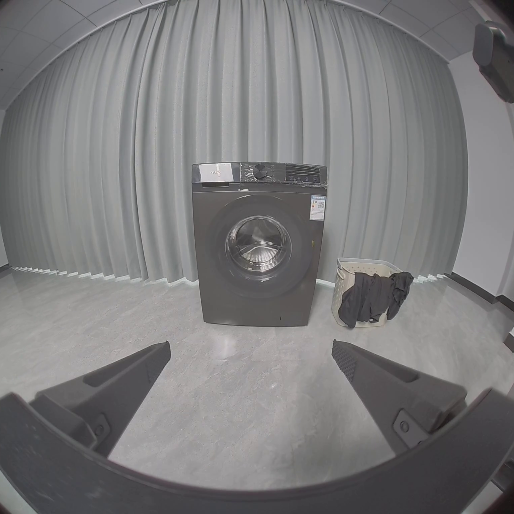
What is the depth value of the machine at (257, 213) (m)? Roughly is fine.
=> Somewhere near 0.74 m.
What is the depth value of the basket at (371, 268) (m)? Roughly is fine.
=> Somewhere near 0.99 m.
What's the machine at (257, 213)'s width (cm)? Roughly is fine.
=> Around 58 cm across.
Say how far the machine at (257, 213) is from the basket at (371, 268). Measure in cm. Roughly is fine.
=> roughly 85 cm
